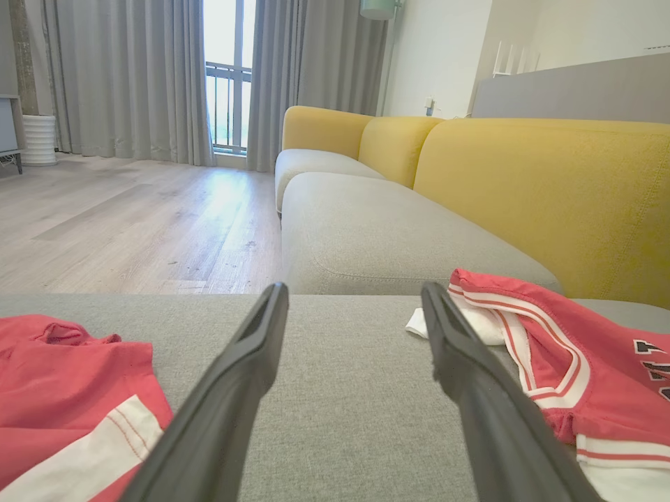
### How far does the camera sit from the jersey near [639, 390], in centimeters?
26.2

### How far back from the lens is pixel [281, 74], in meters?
3.282

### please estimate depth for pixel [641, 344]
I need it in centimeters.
27.4

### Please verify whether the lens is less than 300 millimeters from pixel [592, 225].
No.

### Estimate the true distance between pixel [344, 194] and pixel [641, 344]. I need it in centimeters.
89.2

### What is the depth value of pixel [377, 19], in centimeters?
292.6

